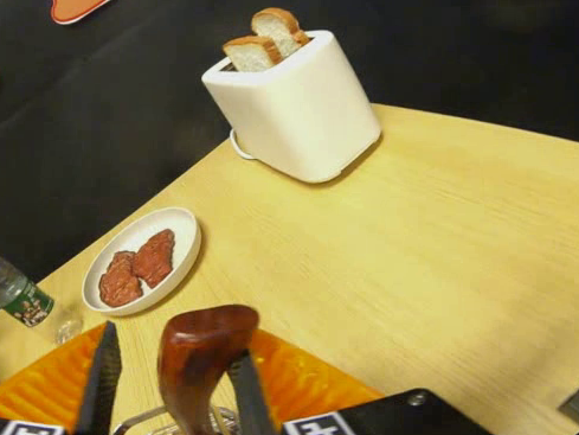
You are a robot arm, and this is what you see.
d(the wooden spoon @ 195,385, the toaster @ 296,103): 32.2 centimeters
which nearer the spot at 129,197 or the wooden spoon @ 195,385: the wooden spoon @ 195,385
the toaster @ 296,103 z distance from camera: 36.9 centimeters
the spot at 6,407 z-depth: 6.8 centimeters
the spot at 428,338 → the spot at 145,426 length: 25.0 centimeters
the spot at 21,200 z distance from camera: 60.1 centimeters
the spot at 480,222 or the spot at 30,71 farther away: the spot at 30,71
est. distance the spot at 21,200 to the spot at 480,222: 74.7 centimeters
